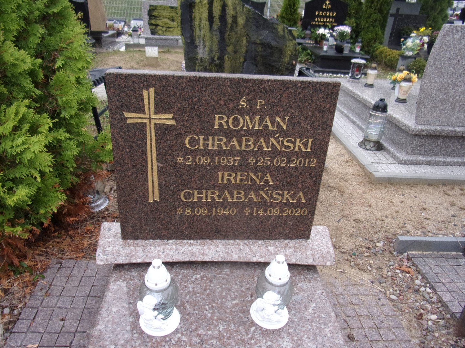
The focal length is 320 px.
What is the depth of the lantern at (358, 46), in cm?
663.8
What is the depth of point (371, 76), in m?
3.587
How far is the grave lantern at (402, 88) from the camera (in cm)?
314.4
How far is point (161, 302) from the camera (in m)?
1.071
